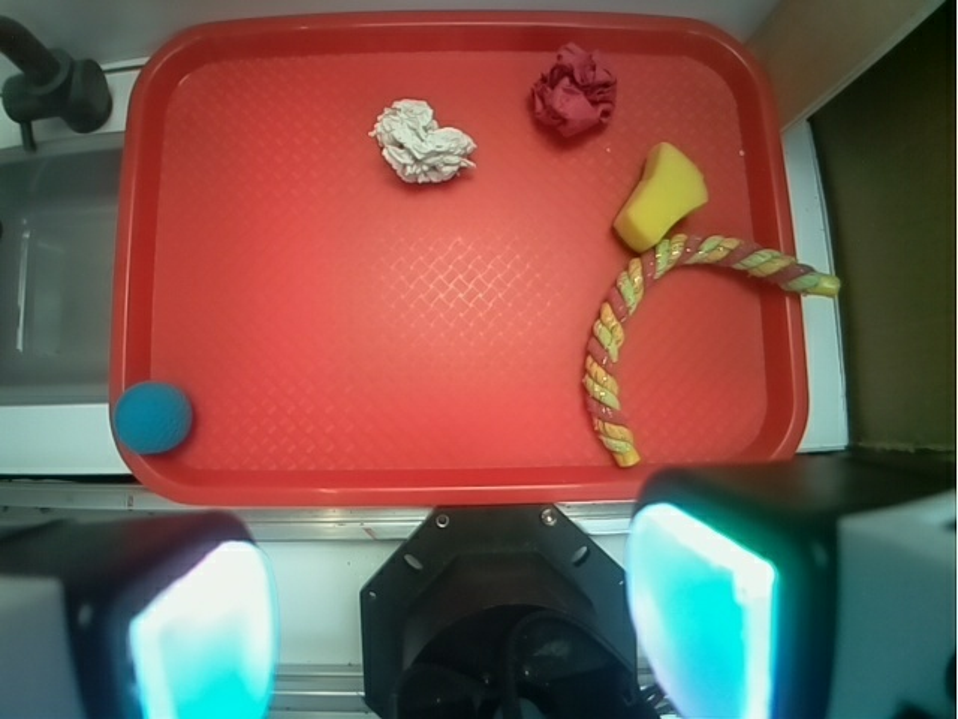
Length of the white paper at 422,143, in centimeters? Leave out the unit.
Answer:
5.9
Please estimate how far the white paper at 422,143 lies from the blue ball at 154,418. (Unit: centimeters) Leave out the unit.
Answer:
21.7
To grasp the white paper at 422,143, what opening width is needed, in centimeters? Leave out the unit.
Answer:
3.7
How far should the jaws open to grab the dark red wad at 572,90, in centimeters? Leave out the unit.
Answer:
4.8
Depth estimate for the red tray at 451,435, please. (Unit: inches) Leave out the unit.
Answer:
11.3
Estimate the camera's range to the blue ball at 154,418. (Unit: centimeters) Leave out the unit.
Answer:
26.4
